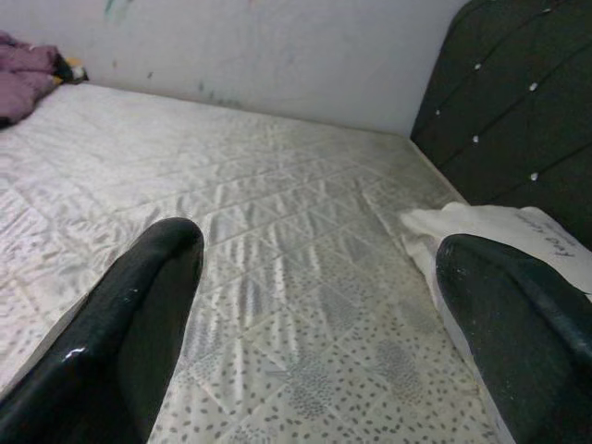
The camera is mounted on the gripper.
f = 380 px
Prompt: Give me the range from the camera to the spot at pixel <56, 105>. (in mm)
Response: 1116 millimeters

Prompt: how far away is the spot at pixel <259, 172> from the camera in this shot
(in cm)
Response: 101.1 centimeters

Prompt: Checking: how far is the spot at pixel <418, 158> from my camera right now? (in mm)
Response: 1346 millimeters

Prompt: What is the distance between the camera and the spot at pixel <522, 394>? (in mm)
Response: 70 millimeters

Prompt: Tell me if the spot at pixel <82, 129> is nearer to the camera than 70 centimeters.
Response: no

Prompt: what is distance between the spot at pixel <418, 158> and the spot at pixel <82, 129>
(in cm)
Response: 107.3 centimeters

